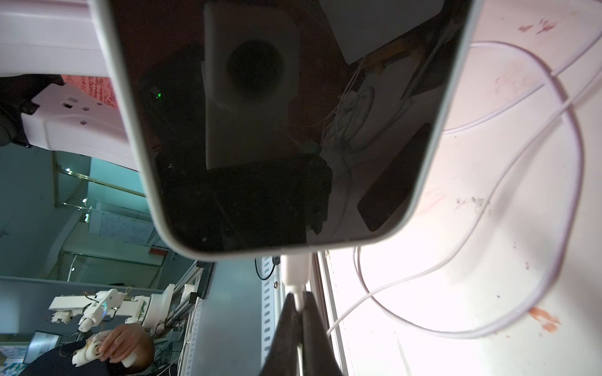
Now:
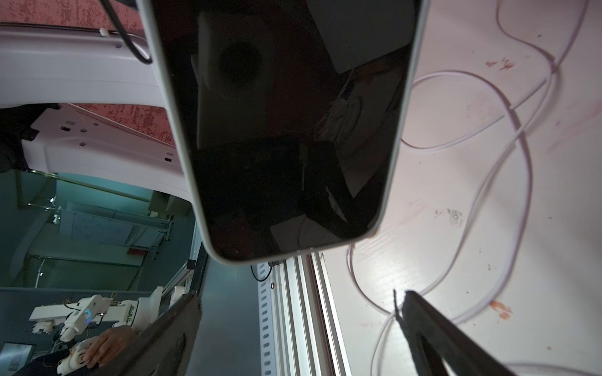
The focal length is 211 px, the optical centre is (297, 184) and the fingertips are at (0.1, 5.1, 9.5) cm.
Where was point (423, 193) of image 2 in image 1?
[441, 181]
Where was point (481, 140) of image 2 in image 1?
[515, 115]
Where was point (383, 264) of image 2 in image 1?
[396, 262]
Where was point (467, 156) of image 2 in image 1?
[495, 135]
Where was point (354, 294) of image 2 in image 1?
[362, 296]
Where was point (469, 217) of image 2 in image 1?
[498, 206]
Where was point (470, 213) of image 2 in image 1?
[500, 201]
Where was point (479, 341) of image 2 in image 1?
[514, 359]
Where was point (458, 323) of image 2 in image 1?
[487, 334]
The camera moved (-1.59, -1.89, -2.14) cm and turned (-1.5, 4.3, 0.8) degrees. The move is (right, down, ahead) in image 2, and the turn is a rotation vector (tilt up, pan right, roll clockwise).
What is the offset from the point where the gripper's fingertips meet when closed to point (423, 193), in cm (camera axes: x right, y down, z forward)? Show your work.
Same point in image 1: (441, 181)
Lens distortion: small
With the camera's turn undone = (441, 181) rotated by (1.5, -4.3, -0.8) degrees = (419, 174)
Parallax in y = 174 − 193 = -19 px
Pixels from centre = 174 − 184 = -10 px
Depth = (focal length × move down − pixels from centre × move ahead) / parallax = (211 × (-1.89) − (-10) × (-2.14)) / (-19) = (-398.79 − 21.4) / (-19) = -420.19 / (-19) = 22.1 cm
Right of the camera = (x − centre x) × depth / focal length = (423 − 297) × 22.1 / 211 = 13.2 cm
Down from the camera = (y − centre y) × depth / focal length = (193 − 184) × 22.1 / 211 = 0.9 cm
Offset = (right, down, depth) − fingertips = (13.2, 0.9, 22.1) − (0.1, 5.1, 9.5) = (13.1, -4.2, 12.6) cm
If I closed now, would that point be between the fingertips? no
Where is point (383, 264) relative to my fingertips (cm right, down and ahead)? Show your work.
Same point in image 1: (396, 262)
Lens distortion: small, but non-square pixels can throw off triangulation
Depth ≈ 23.8 cm
Right of the camera ≈ 9.8 cm
Down from the camera ≈ 8.5 cm
Offset = (right, down, depth) − fingertips = (9.8, 8.5, 23.8) − (0.1, 5.1, 9.5) = (9.7, 3.4, 14.3) cm
If I closed now, would that point be between the fingertips? no
